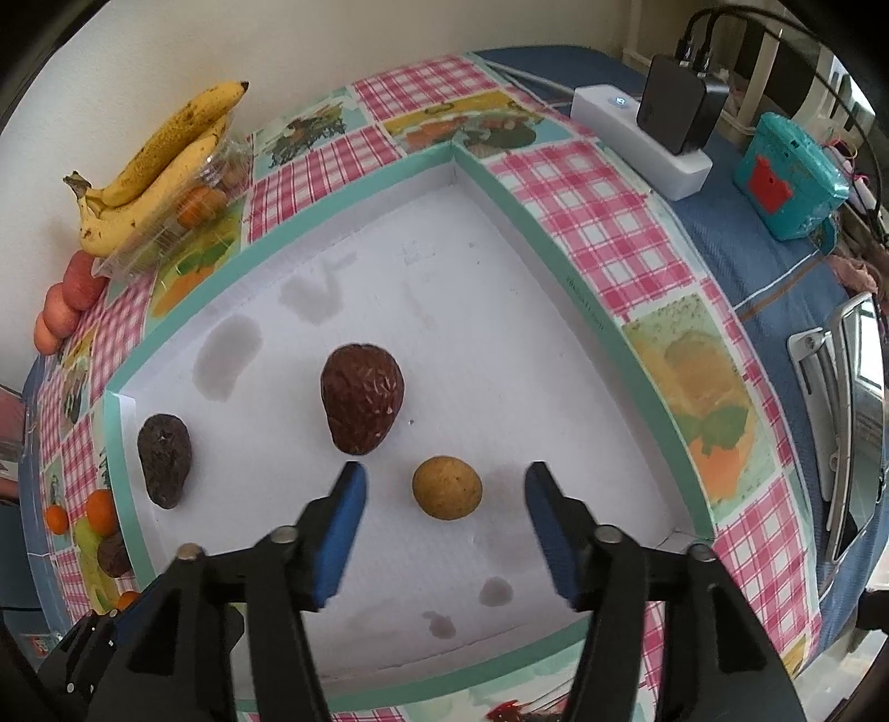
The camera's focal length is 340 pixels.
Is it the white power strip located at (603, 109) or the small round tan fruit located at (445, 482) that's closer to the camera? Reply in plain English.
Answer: The small round tan fruit, by the look of it.
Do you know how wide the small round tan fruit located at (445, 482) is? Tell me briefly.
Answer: Approximately 2.5 cm.
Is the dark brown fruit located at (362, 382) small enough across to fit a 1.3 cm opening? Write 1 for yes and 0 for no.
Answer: 0
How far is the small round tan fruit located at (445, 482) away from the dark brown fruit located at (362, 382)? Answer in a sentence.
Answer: My estimate is 4.7 cm.
